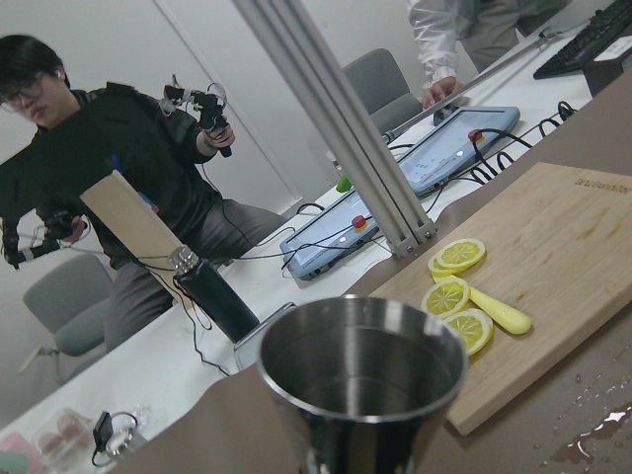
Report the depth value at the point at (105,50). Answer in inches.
84.5 inches

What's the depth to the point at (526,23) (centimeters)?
171.5 centimeters

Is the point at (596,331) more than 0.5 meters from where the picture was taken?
No

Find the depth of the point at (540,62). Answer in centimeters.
120.9 centimeters

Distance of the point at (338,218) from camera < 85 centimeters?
No

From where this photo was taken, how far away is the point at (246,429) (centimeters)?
55.2 centimeters

